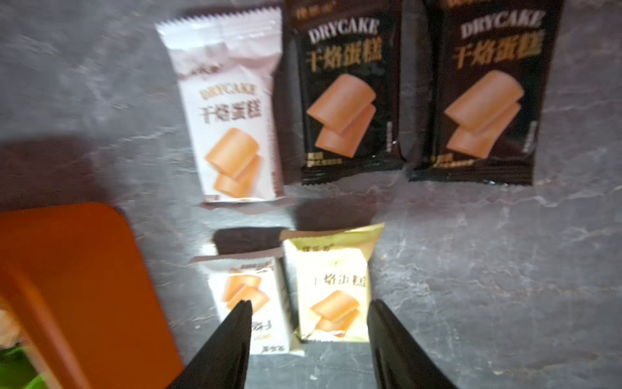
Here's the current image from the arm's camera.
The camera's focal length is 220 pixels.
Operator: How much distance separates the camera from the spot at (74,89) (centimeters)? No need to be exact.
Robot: 12 cm
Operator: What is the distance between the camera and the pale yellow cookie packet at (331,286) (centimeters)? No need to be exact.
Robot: 13 cm
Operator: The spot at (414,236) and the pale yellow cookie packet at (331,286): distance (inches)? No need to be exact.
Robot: 2 in
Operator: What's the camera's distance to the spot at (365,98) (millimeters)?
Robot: 96 mm
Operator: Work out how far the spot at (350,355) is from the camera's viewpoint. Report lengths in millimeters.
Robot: 161 mm
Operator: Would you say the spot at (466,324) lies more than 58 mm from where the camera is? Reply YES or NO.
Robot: YES
